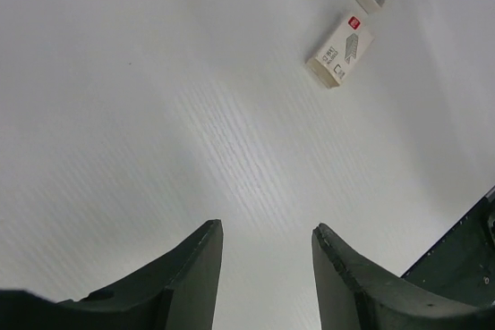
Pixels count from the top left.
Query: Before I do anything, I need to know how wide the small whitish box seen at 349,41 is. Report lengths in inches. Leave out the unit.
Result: 1.1
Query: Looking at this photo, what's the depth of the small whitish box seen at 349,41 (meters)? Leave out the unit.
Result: 0.268
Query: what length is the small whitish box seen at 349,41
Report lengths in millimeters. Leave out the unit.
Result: 54
